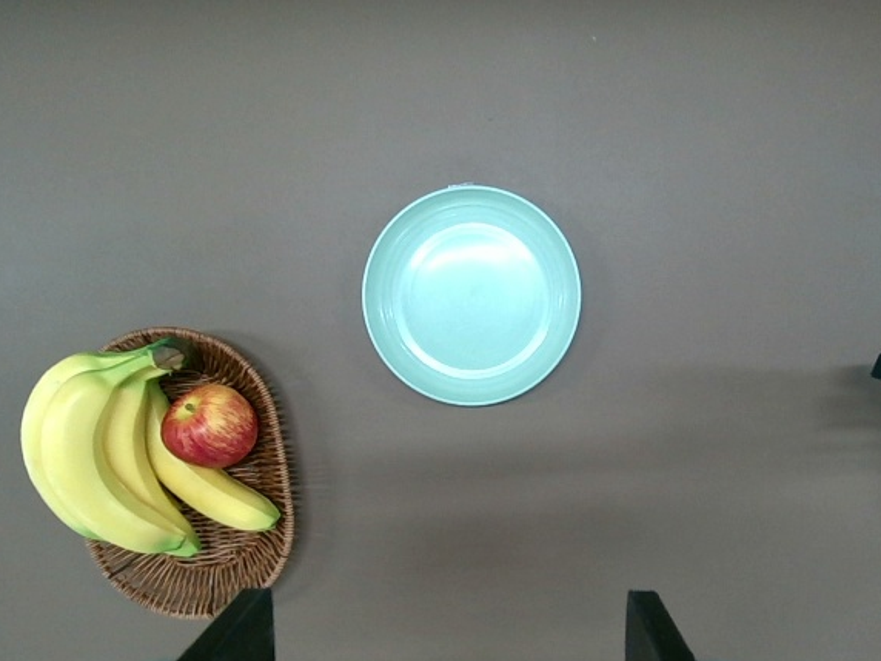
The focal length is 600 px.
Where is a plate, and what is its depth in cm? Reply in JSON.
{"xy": [473, 281], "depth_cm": 55.8}
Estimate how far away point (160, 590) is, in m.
0.575
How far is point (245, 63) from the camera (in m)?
0.548
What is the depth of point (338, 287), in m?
0.565
